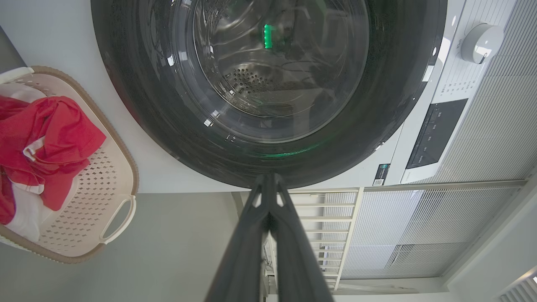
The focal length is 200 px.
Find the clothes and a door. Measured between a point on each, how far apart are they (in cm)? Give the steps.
Clothes: at (50, 142), depth ≈ 28.4 cm
Door: at (390, 105), depth ≈ 32.2 cm
Offset across the image ≈ 51.8 cm
Depth offset = 32.2 - 28.4 = 3.8 cm
Distance = √(offset across the image² + depth offset²) = √(51.8² + 3.8²) = 51.9 cm
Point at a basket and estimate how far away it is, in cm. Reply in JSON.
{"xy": [113, 218], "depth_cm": 40.8}
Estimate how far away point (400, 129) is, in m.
0.391
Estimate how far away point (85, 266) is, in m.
0.457
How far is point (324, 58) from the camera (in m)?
0.349
